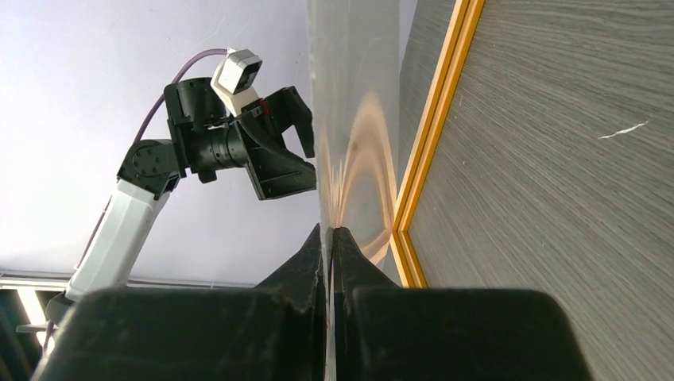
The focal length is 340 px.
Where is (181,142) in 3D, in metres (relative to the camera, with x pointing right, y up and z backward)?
(-0.199, 0.062, -0.432)

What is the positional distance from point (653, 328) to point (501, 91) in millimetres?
192

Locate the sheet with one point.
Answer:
(354,95)

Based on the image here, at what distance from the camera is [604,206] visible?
0.589 ft

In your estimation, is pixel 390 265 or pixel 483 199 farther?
pixel 390 265

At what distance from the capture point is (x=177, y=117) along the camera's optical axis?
1.407 feet

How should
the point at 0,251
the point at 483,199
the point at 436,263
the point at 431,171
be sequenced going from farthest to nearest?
the point at 0,251
the point at 431,171
the point at 436,263
the point at 483,199

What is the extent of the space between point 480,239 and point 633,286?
131mm

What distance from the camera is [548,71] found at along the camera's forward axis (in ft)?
0.752

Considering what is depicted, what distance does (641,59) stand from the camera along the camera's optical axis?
0.167 m

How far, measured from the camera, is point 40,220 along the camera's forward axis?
75.8cm

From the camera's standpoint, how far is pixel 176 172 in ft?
1.455

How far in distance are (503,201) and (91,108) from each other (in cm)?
71.5

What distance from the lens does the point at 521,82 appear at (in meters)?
0.256

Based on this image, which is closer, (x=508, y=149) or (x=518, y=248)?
(x=518, y=248)

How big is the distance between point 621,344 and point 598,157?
0.311 feet

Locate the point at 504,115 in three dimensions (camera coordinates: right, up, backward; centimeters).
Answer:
(13.2, 6.1, -27.3)

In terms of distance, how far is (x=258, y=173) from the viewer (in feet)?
1.279
